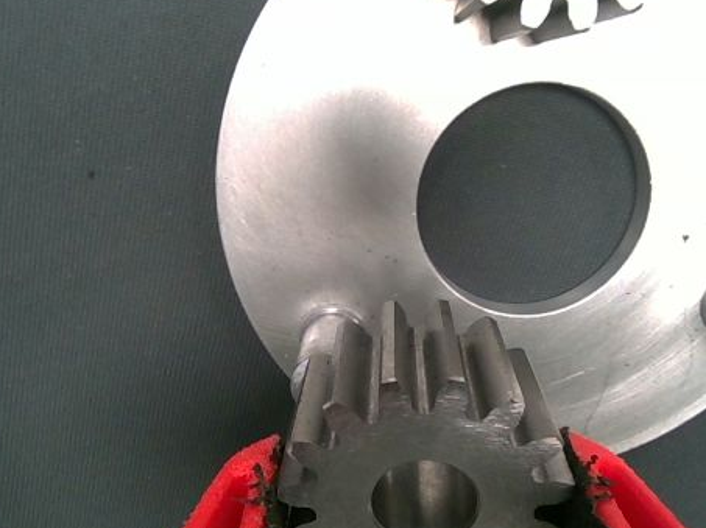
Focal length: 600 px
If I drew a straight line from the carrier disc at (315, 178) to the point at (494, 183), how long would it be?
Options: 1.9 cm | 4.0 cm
4.0 cm
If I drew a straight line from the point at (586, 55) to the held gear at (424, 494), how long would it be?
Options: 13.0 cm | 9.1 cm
9.1 cm
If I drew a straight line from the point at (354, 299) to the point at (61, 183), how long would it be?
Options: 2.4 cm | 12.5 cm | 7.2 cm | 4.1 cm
7.2 cm
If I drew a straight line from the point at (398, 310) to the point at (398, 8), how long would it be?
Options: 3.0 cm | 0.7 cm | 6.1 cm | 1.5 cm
6.1 cm
